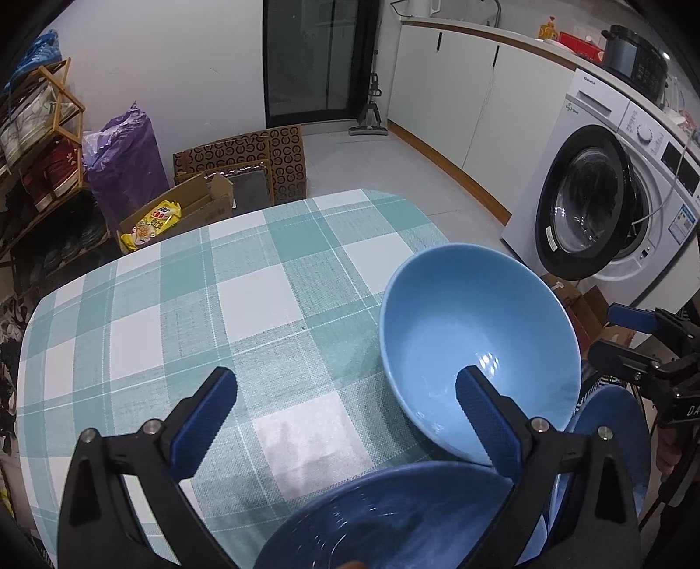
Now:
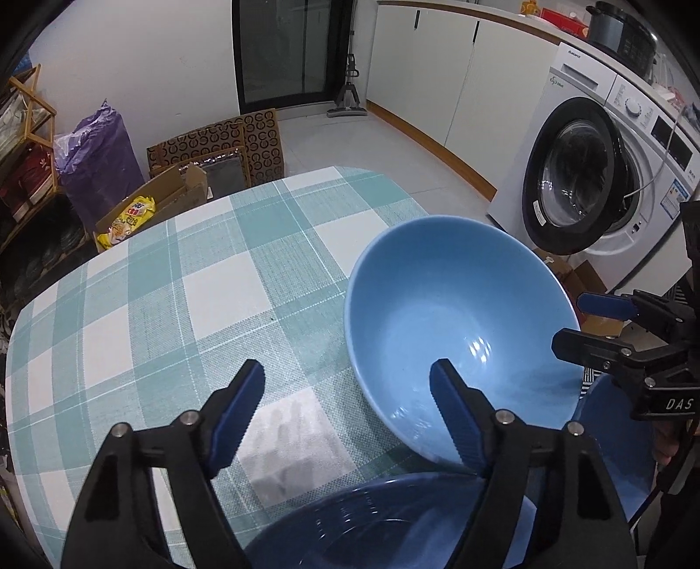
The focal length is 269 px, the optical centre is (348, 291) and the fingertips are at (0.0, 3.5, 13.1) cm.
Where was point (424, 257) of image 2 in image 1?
[446, 280]
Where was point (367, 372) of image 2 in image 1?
[396, 377]
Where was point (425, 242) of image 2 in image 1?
[447, 267]
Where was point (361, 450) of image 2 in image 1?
[378, 450]
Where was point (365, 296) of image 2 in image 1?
[394, 312]
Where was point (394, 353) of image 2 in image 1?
[415, 362]
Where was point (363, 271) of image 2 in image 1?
[395, 289]
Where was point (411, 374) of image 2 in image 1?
[430, 381]
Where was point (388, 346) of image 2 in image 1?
[410, 356]
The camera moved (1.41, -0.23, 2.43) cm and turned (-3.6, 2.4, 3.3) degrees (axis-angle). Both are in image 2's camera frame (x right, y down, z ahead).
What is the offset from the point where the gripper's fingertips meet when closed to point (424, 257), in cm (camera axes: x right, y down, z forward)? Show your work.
Same point in image 1: (446, 280)
Lens distortion: small
Corrected for the turn = (446, 280) rotated by (3.6, -2.4, -3.3) degrees = (433, 258)
Parallax in x = 433 - 424 = 9 px, too small to triangulate
Depth by eye ~ 19.7 cm
Right of the camera ~ 5.8 cm
Down from the camera ~ -2.5 cm
Offset = (right, down, depth) - fingertips = (5.8, -2.5, 19.7) - (0.0, 3.5, 13.1) = (5.8, -6.0, 6.6) cm
Would closing now pinch that exact spot? no
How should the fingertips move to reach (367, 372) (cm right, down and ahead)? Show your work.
Same point in image 1: (396, 377)
Lens distortion: too large to triangulate
Depth by eye ~ 14.6 cm
Right of the camera = (x - centre x) * depth / focal length = (367 - 348) * 14.6 / 269 = 1.0 cm
Down from the camera = (y - centre y) * depth / focal length = (372 - 291) * 14.6 / 269 = 4.4 cm
Offset = (right, down, depth) - fingertips = (1.0, 4.4, 14.6) - (0.0, 3.5, 13.1) = (1.0, 0.9, 1.5) cm
Would closing now pinch that exact spot? maybe
